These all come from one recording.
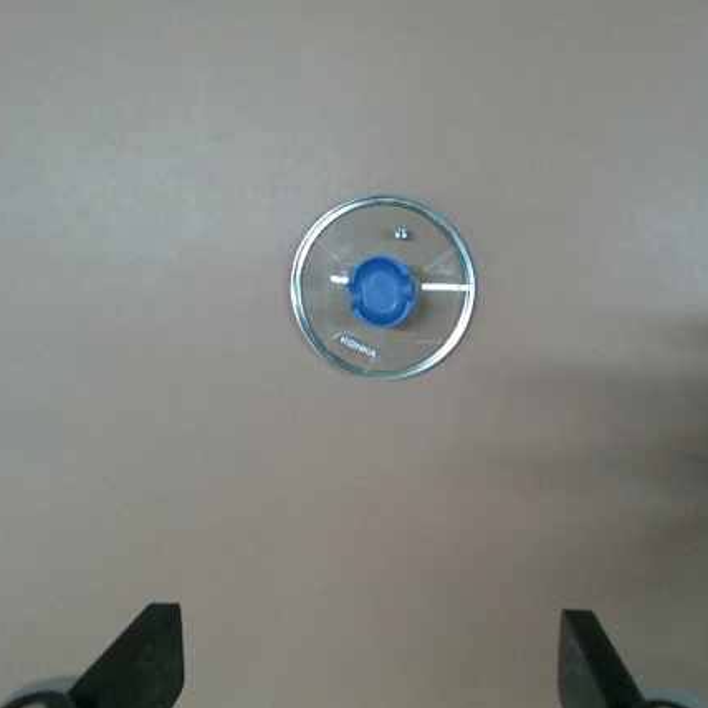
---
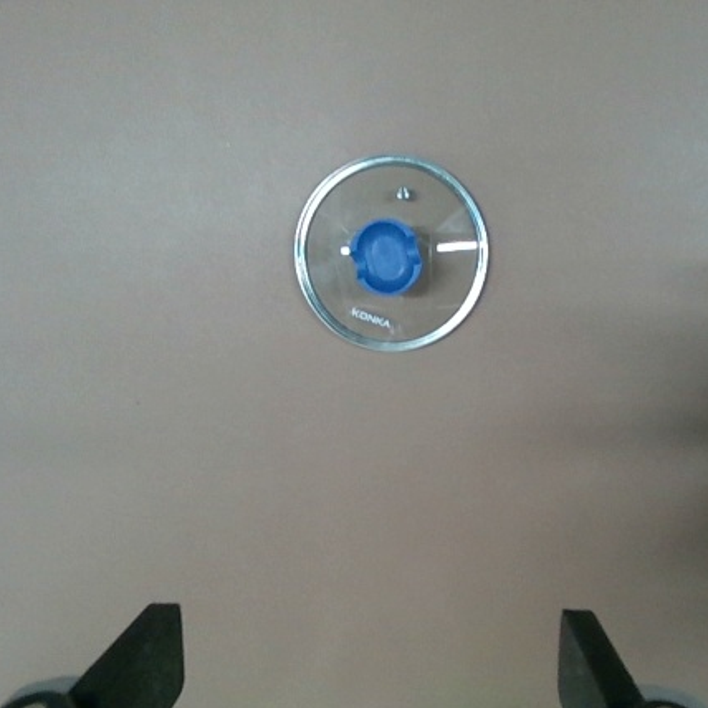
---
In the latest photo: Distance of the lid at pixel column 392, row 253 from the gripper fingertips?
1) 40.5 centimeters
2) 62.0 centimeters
1) 40.5 centimeters
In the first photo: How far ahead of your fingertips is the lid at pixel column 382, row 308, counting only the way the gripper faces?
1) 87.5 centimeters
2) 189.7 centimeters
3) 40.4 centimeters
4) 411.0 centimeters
3) 40.4 centimeters
